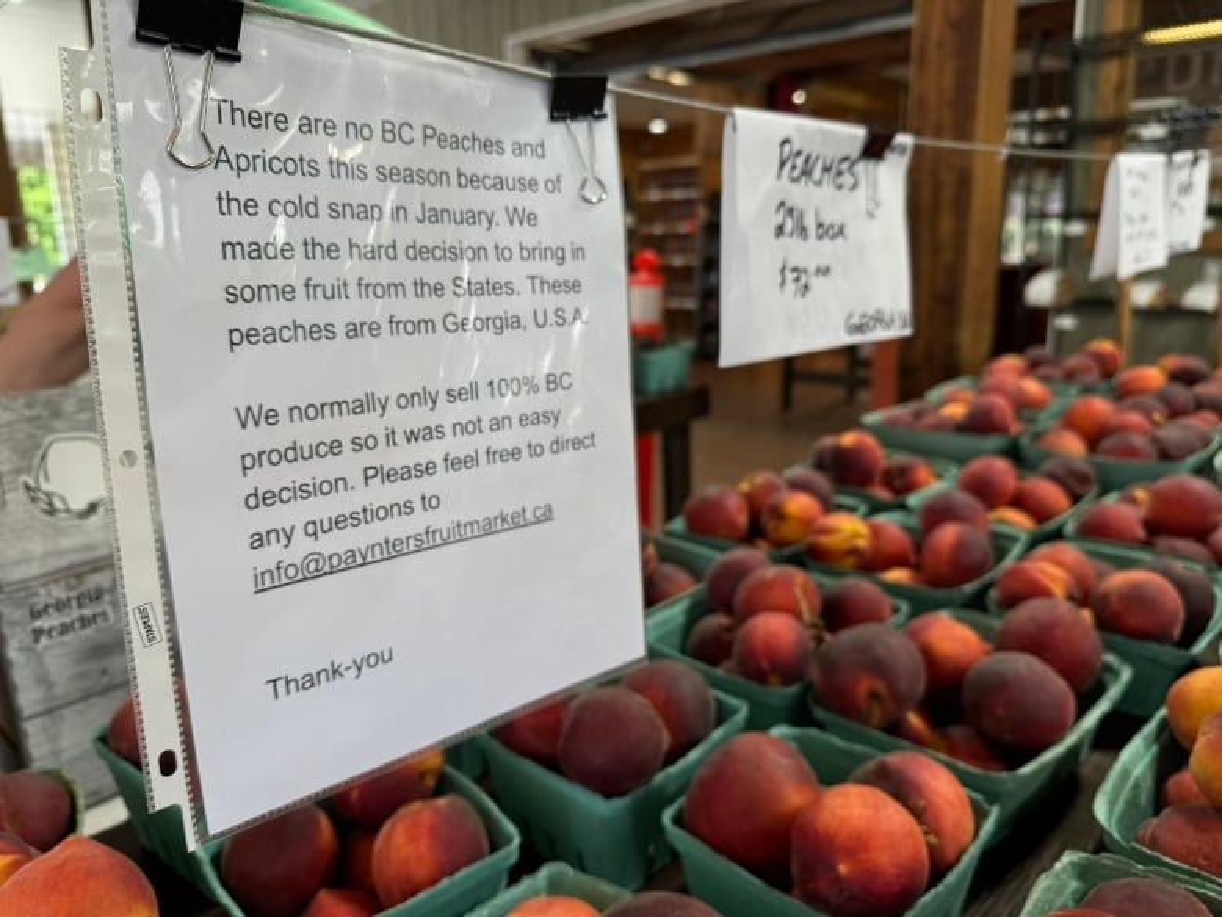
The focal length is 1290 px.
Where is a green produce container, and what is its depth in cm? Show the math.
Position in the image: (1030, 772)
Opposite edges: (820, 724), (1095, 731)
Size in the image = sqrt((1095 - 820)**2 + (731 - 724)**2) = 275 px
Real size ~ 16.0 cm
Distance from the camera = focal length * real size / size in the image = 1290 * 16.0 / 275 = 75.1 cm
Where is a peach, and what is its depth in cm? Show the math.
Position in the image: (751, 801)
Opposite edges: (743, 867), (760, 732)
Size in the image = sqrt((760 - 743)**2 + (867 - 732)**2) = 136 px
Real size ~ 7.1 cm
Distance from the camera = focal length * real size / size in the image = 1290 * 7.1 / 136 = 67.3 cm
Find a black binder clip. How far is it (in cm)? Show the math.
Position in the image: (586, 110)
Opposite edges: (574, 74), (594, 202)
Size in the image = sqrt((594 - 574)**2 + (202 - 74)**2) = 130 px
Real size ~ 6.3 cm
Distance from the camera = focal length * real size / size in the image = 1290 * 6.3 / 130 = 62.5 cm
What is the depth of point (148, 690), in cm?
51.1
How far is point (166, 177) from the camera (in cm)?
50.8
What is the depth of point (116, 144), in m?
0.497
